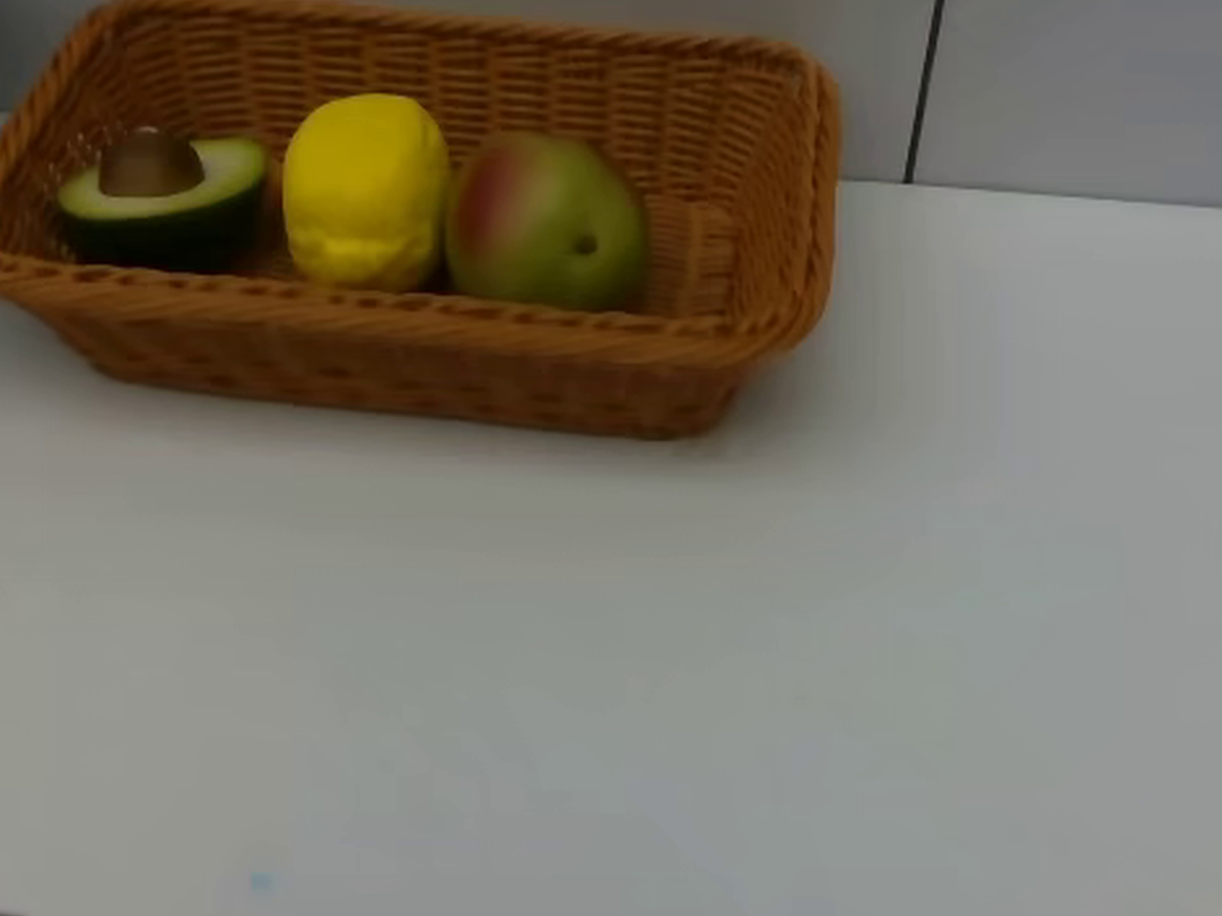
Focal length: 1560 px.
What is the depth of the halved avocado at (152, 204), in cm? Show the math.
Physical span ≈ 6.9 cm
Endpoints: (60, 204), (260, 204)
Span in the image = 260 - 60 = 200 px
Depth = focal length * physical span / span in the image = 1560 * 6.9 / 200 = 53.8 cm
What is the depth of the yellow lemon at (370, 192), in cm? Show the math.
Physical span ≈ 5.6 cm
Endpoints: (284, 192), (444, 192)
Span in the image = 444 - 284 = 160 px
Depth = focal length * physical span / span in the image = 1560 * 5.6 / 160 = 54.6 cm
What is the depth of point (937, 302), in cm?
62.1
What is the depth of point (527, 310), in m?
0.499
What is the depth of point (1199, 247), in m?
0.648
